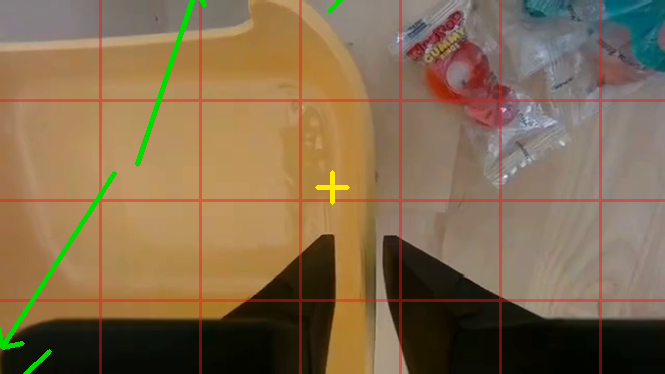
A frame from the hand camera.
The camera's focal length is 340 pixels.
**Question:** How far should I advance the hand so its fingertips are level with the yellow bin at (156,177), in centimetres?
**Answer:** 7.0 centimeters.

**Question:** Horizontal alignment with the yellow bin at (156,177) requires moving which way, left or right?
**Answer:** My answer: left.

